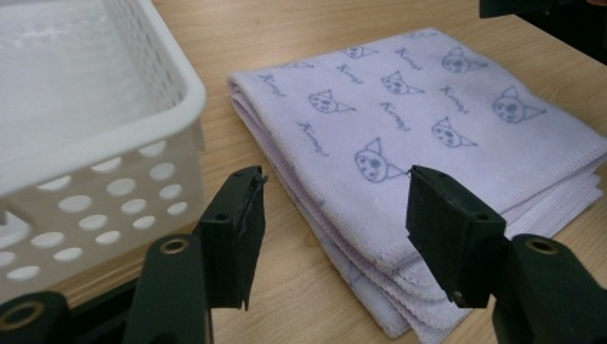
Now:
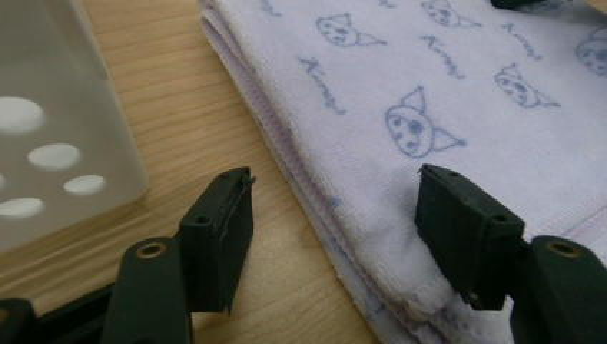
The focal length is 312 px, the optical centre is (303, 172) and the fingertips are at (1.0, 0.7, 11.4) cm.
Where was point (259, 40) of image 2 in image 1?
[272, 114]
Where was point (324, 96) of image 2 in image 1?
[314, 146]
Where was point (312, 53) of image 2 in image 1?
[306, 119]
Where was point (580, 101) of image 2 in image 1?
[491, 139]
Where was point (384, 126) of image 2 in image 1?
[354, 163]
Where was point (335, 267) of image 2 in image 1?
[328, 255]
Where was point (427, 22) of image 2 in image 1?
[385, 92]
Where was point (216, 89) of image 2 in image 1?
[243, 145]
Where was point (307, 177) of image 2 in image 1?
[305, 193]
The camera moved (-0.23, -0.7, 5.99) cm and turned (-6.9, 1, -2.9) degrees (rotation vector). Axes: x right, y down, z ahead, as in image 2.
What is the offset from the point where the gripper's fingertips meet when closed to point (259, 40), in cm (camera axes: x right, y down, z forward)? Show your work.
Match in image 1: (272, 114)
Lens distortion: small
With the camera's turn undone = (272, 114) rotated by (6.9, -1, 2.9) degrees = (269, 72)
Shift in y = 72 - 40 = 32 px
Pixels from centre = 72 - 172 = -100 px
Depth = (focal length · move down - pixels from centre · move ahead) / shift = (312 · (-0.7) - (-100) · 5.99) / 32 = (-218.4 - (-599)) / 32 = 380.6 / 32 = 11.9 cm
Right of the camera = (x - centre x) · depth / focal length = (259 - 303) · 11.9 / 312 = -1.7 cm
Down from the camera = (y - centre y) · depth / focal length = (40 - 172) · 11.9 / 312 = -5.0 cm
Offset = (right, down, depth) - fingertips = (-1.7, -5.0, 11.9) - (1.0, 0.7, 11.4) = (-2.7, -5.7, 0.5) cm
Would closing now pinch that exact spot? no
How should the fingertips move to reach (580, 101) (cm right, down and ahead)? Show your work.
Match in image 1: (491, 139)
Lens distortion: small
With the camera's turn undone = (491, 139) rotated by (6.9, -1, 2.9) degrees = (489, 110)
Shift in x = 489 - 580 = -91 px
Pixels from centre = 489 - 303 = 186 px
Depth = (focal length · move right - pixels from centre · move ahead) / shift = (312 · (-0.23) - 186 · 5.99) / (-91) = (-71.76 - 1114.14) / (-91) = -1185.9 / (-91) = 13.0 cm
Right of the camera ≈ 11.7 cm
Down from the camera ≈ -3.0 cm
Offset = (right, down, depth) - fingertips = (11.7, -3.0, 13.0) - (1.0, 0.7, 11.4) = (10.7, -3.7, 1.6) cm
Would closing now pinch that exact spot? no
